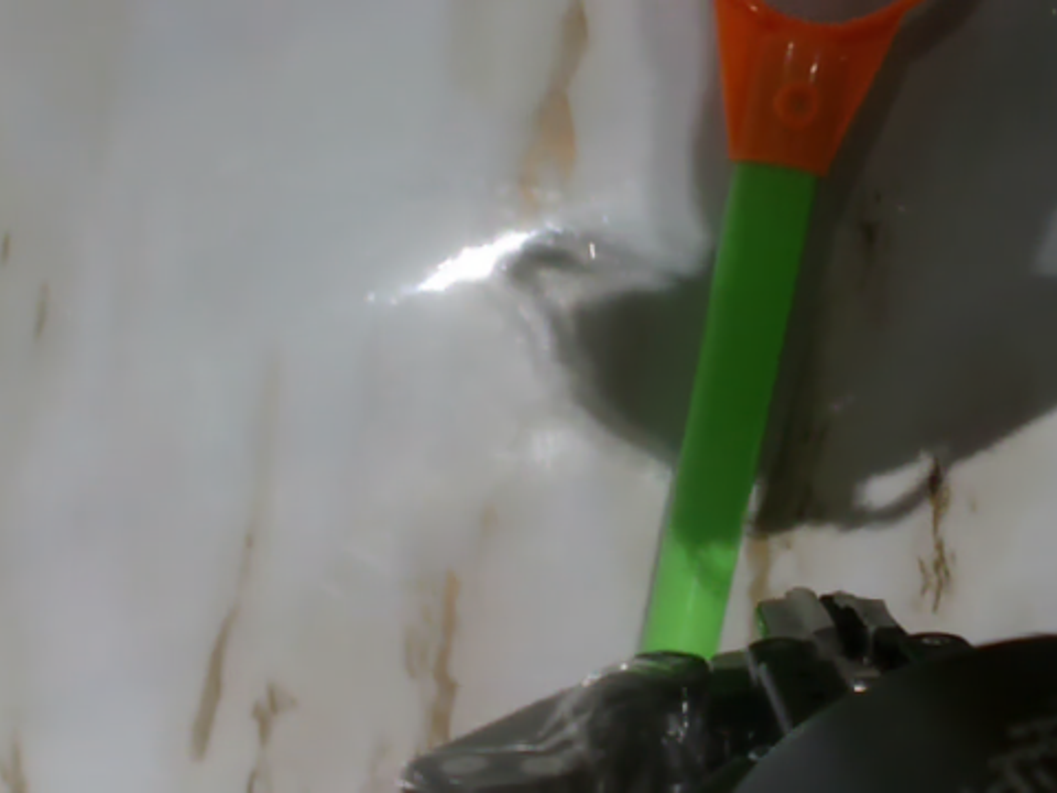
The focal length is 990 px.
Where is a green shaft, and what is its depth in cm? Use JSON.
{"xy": [774, 190], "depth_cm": 21.9}
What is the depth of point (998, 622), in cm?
28.1
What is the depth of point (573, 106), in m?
0.237
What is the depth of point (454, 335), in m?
0.251
